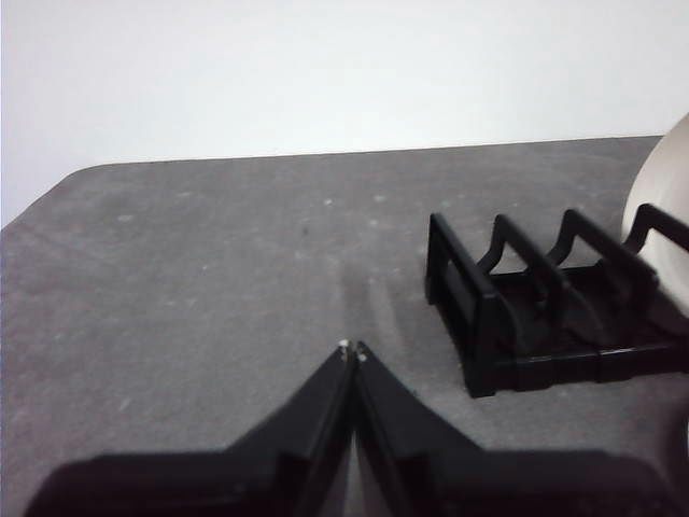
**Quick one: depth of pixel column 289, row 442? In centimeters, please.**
around 8.1 cm

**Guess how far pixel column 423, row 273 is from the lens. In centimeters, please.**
around 44.8 cm

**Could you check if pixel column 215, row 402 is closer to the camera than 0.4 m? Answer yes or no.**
yes

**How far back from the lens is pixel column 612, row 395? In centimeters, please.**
around 31.2 cm

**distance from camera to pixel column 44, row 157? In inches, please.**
around 29.2 in

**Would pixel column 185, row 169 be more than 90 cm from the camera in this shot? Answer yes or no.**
no

